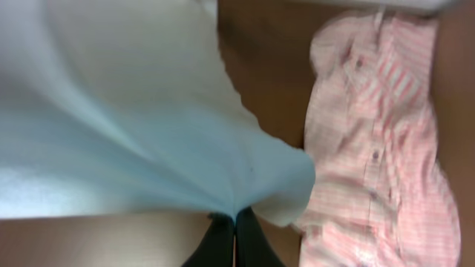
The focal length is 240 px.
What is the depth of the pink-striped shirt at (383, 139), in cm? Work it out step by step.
True size ~ 25.9 cm
Opposite edges: (305, 139), (436, 139)
Size in the image = 436 - 305 = 131 px
Distance from the camera = focal length * true size / size in the image = 240 * 25.9 / 131 = 47.5 cm
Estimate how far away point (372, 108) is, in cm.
46.8
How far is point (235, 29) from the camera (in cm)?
45.8
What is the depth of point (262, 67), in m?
0.461
